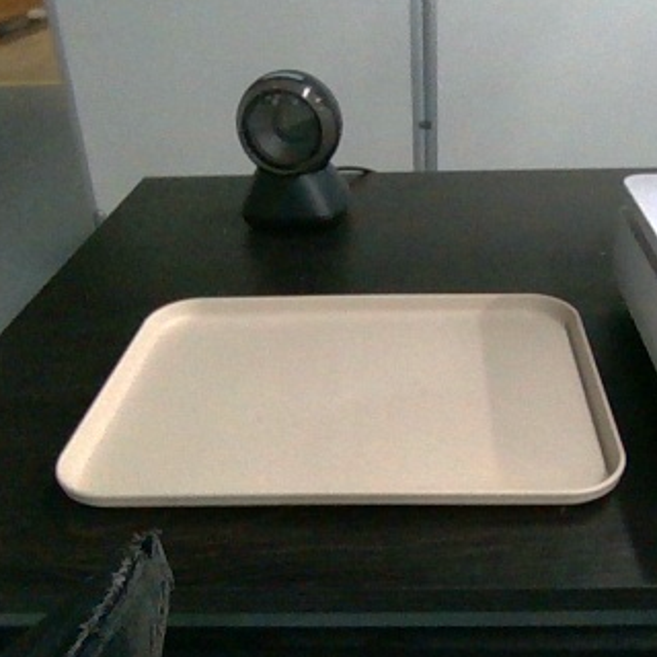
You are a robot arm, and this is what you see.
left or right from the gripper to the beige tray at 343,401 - Left.
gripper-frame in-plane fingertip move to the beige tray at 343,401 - Left by 5.6 cm, then down by 20.6 cm.
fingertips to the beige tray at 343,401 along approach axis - 34.5 cm.
